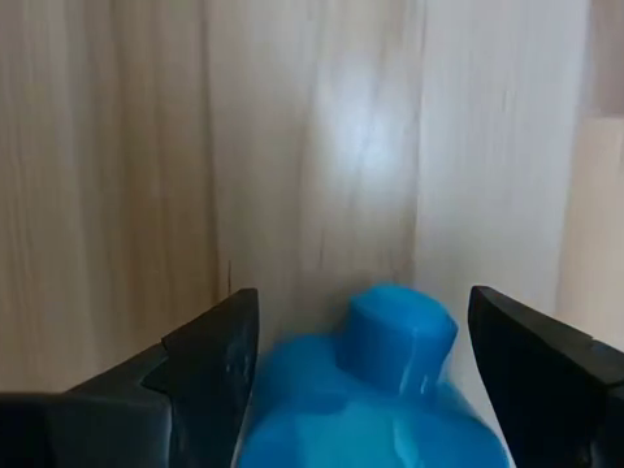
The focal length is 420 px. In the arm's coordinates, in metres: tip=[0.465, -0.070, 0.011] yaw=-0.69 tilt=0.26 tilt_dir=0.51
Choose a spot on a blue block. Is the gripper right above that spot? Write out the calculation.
Blue block: at (373, 371)
Where the gripper would land: (361, 308)
Gap right in the image: about 0.000 m
Gap up in the image: about -0.011 m
Image right, in the arm's axes = (cos(yaw), sin(yaw)) = (cos(-0.69), sin(-0.69)) = (0.771, -0.637)
Image up, in the arm's axes = (-sin(yaw), cos(yaw)) = (0.637, 0.771)
Move = gap right * image right + gap up * image up = 0.000 * (0.771, -0.637) + (-0.011) * (0.637, 0.771) = (-0.007, -0.008) m
Target = tip + move = (0.465, -0.070) + (-0.007, -0.008) = (0.458, -0.078) m
Length of the move = sqrt((-0.007)^2 + (-0.008)^2) = 0.011 m
Lined up (within 0.02 m)? 0.011 < 0.02, so yes
